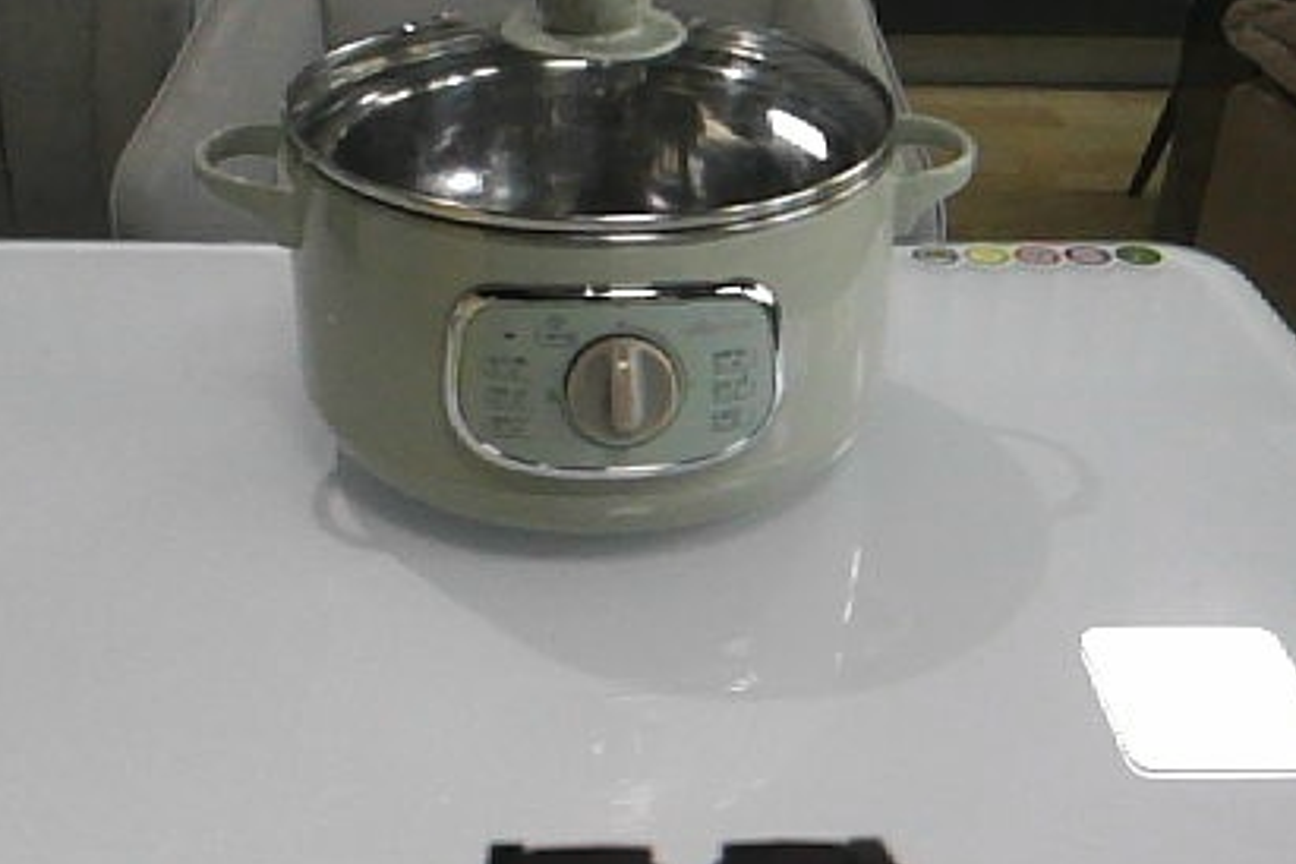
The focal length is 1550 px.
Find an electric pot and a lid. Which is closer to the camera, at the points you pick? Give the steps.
Electric pot: at (588, 231), depth ≈ 51.8 cm
Lid: at (755, 105), depth ≈ 58.9 cm
Depths: 51.8 < 58.9
Closer to the camera: electric pot
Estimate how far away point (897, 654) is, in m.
0.56
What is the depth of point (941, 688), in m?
0.55
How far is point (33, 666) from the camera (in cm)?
54.4
